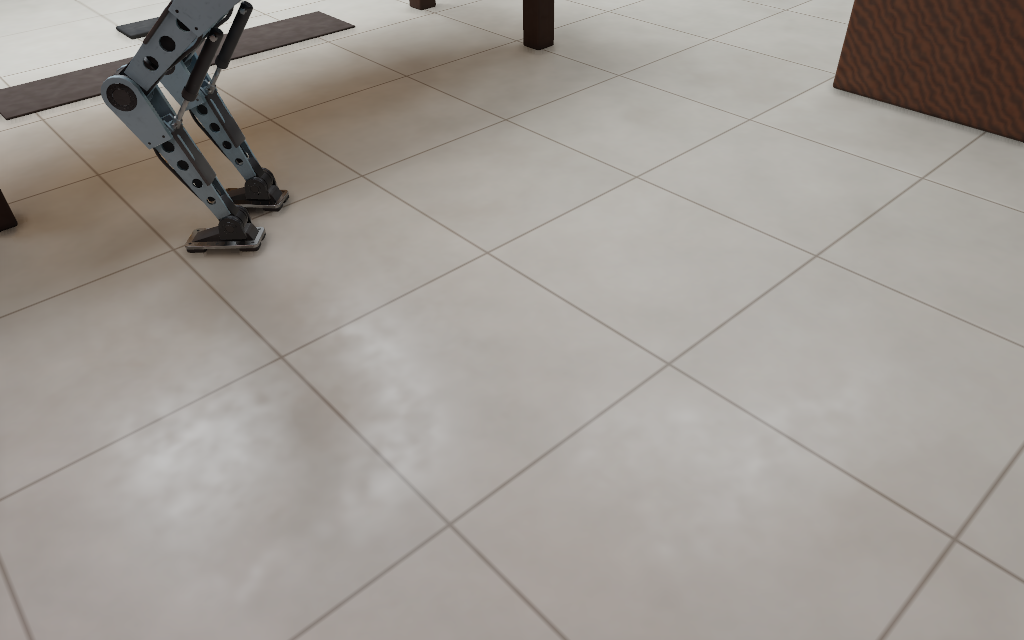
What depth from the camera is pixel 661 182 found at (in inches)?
86.83

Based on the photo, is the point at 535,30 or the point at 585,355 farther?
the point at 535,30

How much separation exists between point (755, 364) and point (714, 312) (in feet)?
0.616

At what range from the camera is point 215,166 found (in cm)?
235.4

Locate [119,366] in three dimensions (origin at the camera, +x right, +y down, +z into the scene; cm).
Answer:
(-86.2, 10.2, 160.9)

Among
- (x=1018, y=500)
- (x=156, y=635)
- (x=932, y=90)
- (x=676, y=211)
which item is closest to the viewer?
(x=156, y=635)

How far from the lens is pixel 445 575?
46.90 inches

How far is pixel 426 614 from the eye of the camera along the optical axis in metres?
1.139

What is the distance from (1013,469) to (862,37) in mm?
1803

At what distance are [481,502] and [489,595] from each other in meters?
0.181

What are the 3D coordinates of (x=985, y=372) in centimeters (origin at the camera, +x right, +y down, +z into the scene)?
(99.1, 11.0, 153.3)

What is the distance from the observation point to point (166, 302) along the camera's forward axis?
1789mm

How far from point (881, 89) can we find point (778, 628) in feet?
7.134

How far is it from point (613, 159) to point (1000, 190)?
112.0cm

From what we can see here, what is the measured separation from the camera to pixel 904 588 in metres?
1.155

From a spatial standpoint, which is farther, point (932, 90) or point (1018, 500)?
point (932, 90)

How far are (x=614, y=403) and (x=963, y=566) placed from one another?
645mm

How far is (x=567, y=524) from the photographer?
4.142 feet

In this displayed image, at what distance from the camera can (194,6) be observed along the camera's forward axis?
61.50 inches

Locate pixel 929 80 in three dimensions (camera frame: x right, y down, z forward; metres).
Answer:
(1.411, -0.809, 2.476)

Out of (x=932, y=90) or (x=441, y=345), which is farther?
(x=932, y=90)

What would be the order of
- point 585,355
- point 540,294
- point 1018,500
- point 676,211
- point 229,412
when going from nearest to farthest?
point 1018,500 < point 229,412 < point 585,355 < point 540,294 < point 676,211

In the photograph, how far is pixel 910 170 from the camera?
2230 millimetres
